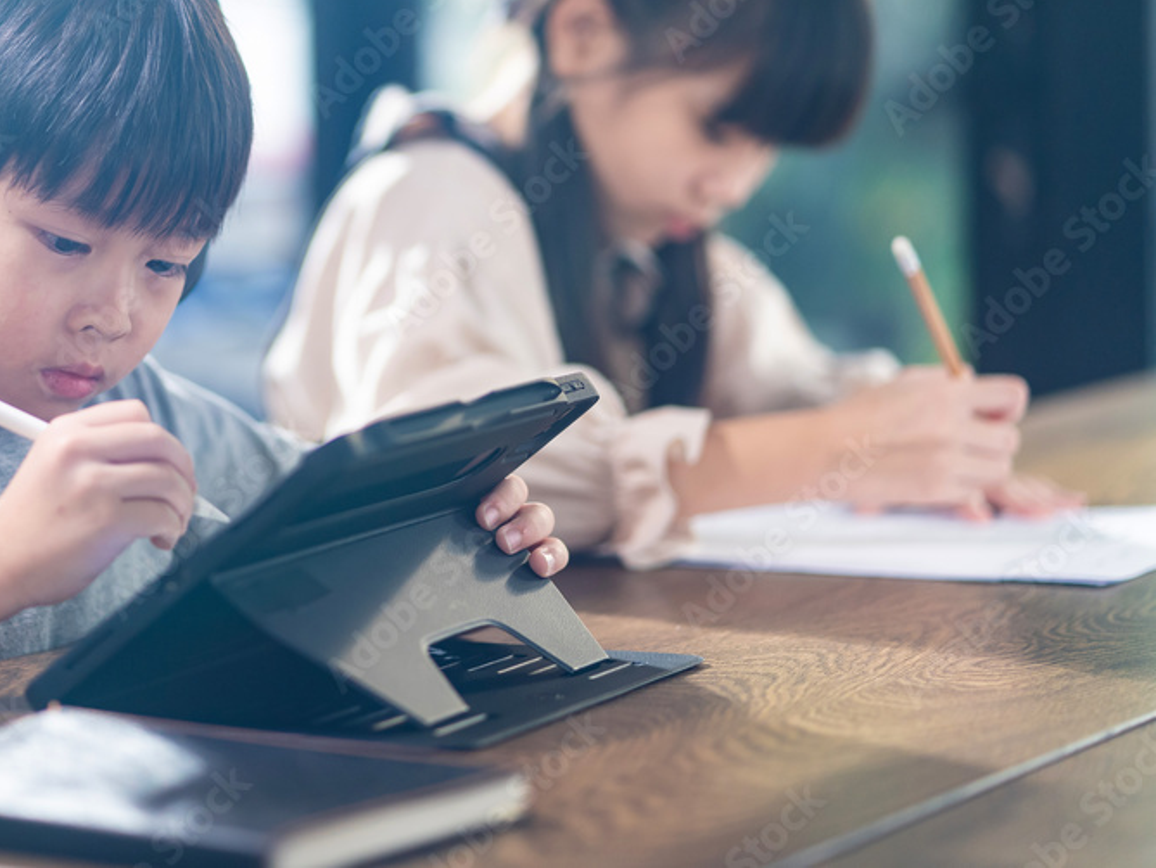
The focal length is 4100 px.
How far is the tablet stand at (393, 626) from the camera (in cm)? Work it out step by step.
Edges: (213, 581), (604, 658)
Real span ≈ 14.8 cm
Span in pixels = √((604 - 213)² + (658 - 581)²) = 399 px
Distance from the camera = focal length × real span / span in pixels = 4100 × 14.8 / 399 = 152.1 cm
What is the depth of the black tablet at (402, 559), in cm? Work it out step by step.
Edges: (28, 698), (696, 660)
Real span ≈ 24.9 cm
Span in pixels = √((696 - 28)² + (698 - 660)²) = 669 px
Distance from the camera = focal length × real span / span in pixels = 4100 × 24.9 / 669 = 152.6 cm
